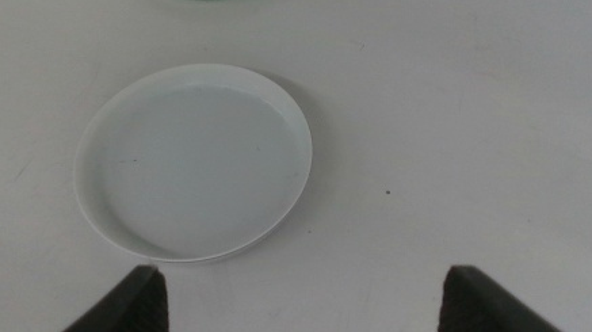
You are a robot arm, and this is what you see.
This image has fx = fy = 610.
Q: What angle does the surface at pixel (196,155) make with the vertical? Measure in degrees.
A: 90
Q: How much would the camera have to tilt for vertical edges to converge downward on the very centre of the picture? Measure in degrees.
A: 33
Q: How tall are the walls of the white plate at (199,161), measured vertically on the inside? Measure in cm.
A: 1.5
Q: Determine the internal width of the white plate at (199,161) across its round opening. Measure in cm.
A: 17.5
